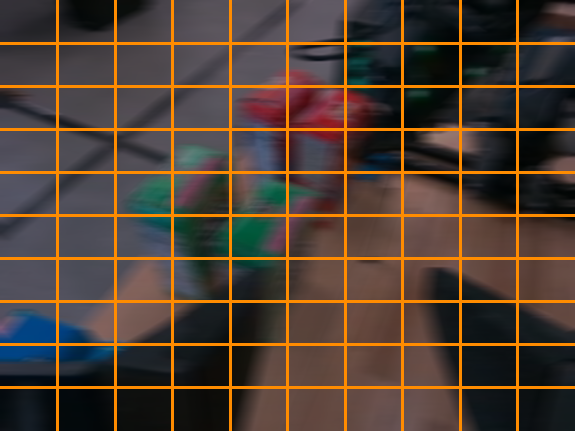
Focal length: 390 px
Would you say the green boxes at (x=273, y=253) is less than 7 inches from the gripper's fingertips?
yes
